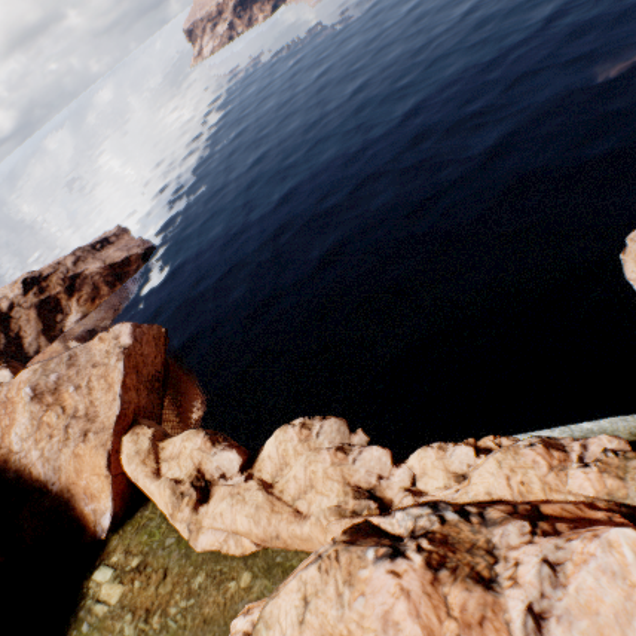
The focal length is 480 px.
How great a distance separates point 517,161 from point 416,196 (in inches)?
381

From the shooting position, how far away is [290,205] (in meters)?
68.6

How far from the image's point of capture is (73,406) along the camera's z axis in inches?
1818

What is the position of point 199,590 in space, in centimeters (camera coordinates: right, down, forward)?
(-774, 1785, 2833)

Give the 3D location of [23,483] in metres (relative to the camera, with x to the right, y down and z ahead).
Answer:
(-30.47, 16.99, 43.67)

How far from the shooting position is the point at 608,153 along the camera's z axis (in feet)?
153

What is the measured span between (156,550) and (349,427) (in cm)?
1764

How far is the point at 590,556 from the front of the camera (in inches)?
692

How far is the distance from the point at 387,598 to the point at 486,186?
42653 mm

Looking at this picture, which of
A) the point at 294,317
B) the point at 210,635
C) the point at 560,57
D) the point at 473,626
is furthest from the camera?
the point at 560,57

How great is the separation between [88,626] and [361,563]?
23.2 meters

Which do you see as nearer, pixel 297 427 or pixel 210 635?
pixel 210 635

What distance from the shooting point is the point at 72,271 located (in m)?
76.3

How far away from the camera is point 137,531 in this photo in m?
35.7

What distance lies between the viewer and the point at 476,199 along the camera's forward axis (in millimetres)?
50256

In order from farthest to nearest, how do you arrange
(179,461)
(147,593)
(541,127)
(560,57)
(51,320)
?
(51,320), (560,57), (541,127), (179,461), (147,593)

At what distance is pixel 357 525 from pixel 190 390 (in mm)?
29491

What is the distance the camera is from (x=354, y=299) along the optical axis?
47632 mm

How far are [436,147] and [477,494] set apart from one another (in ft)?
152

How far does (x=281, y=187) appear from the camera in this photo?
74204 millimetres

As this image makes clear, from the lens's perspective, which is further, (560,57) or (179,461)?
(560,57)

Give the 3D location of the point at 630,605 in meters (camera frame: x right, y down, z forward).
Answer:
(10.59, 9.94, 16.69)

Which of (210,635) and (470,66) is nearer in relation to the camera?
(210,635)
